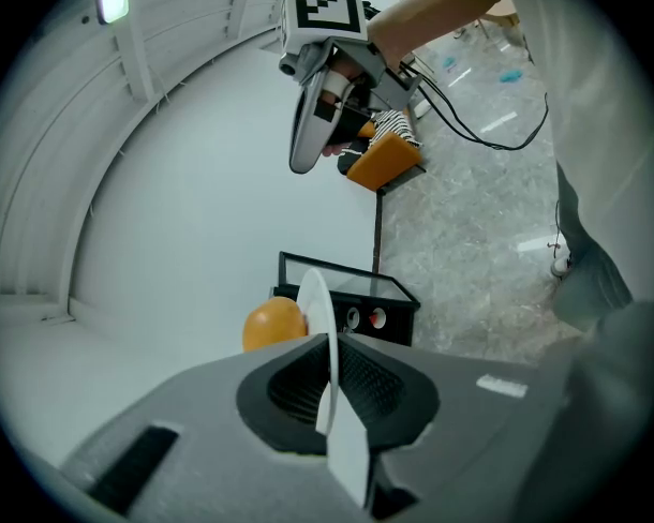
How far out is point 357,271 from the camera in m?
1.25

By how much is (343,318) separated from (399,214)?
113.6 cm

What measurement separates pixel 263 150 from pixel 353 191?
0.97 metres

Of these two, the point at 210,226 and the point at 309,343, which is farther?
the point at 210,226

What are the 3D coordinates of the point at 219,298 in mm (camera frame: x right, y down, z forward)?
(-744, 260, 983)

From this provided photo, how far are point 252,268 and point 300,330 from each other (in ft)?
3.57

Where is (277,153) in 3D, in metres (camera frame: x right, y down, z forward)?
(-0.460, -1.000, 1.291)

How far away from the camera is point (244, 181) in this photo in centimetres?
114.7

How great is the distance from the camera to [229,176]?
3.598 ft

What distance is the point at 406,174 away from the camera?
1433mm

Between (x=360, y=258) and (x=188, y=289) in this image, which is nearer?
(x=188, y=289)

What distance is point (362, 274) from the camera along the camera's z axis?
1.25 metres

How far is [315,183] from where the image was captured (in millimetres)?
1427

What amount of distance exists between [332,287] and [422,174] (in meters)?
1.35

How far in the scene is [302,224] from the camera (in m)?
1.32

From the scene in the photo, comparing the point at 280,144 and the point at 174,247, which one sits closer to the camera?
the point at 174,247

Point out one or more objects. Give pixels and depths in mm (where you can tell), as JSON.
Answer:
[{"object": "plate", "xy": [320, 329]}, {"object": "orange", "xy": [270, 325], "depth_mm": 139}]

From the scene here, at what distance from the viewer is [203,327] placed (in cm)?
90.3
